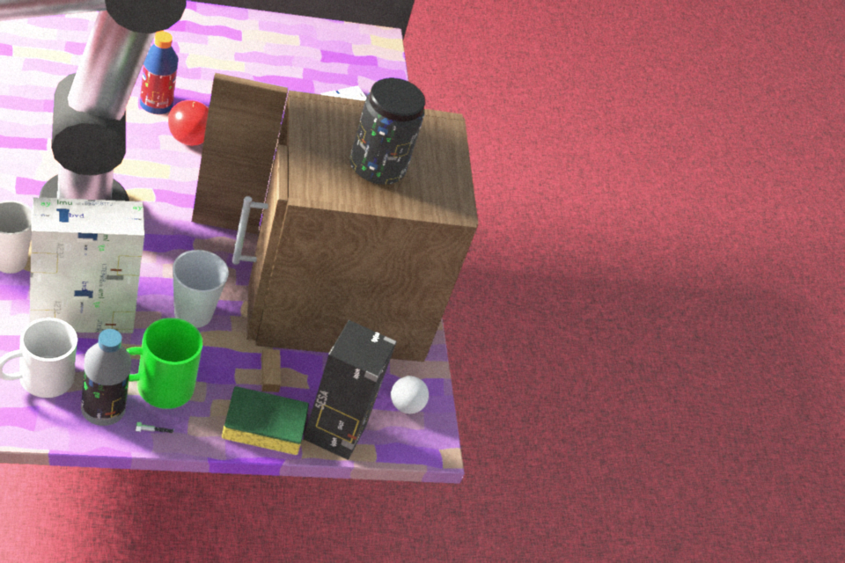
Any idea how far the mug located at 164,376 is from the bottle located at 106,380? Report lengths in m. 0.09 m
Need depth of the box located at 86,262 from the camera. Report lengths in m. 1.81 m
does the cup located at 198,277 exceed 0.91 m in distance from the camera yes
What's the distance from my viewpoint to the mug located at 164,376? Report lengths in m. 1.81 m
